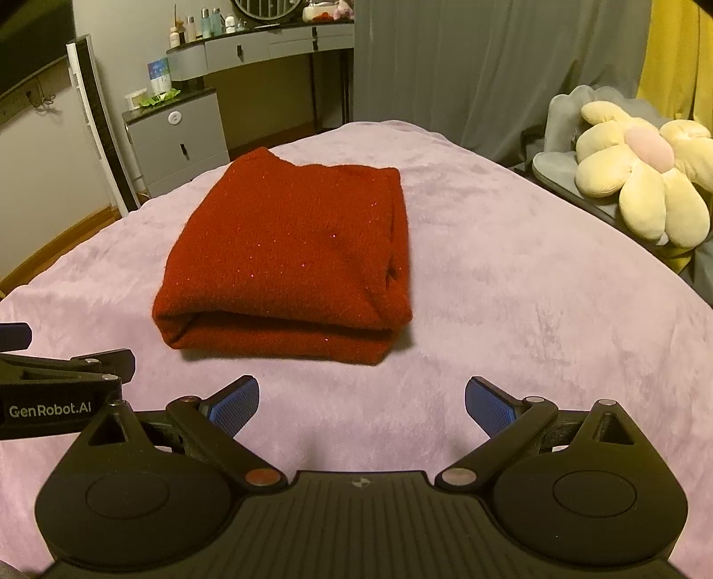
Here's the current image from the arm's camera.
[request] Identify the one closer to the camera: the spot at pixel column 93, row 287 or the spot at pixel column 226, row 283.
[reply] spot at pixel column 226, row 283
[request] Determine whether the spot at pixel column 252, row 277 is positioned at a distance of less than 0.5 m from the camera. Write 1 for yes and 0 for no.
[reply] 1
[request] I'd like to know the distance between the spot at pixel column 307, row 304 and the spot at pixel column 503, row 193. Measure in m. Number only.
[reply] 0.407
[request] how far away is the spot at pixel column 526, row 245 from the spot at pixel column 317, row 292
Measure in m. Number only.
[reply] 0.304
[request] How far does the spot at pixel column 503, row 193 lie from the point of view of this shot in m? Number only.
[reply] 0.486
[request] the depth at the spot at pixel column 526, row 245 in m? Number only.
[reply] 0.399
[request] Please verify whether the lens is less than 0.1 m from the spot at pixel column 307, row 304. Write 1 for yes and 0 for no.
[reply] 0
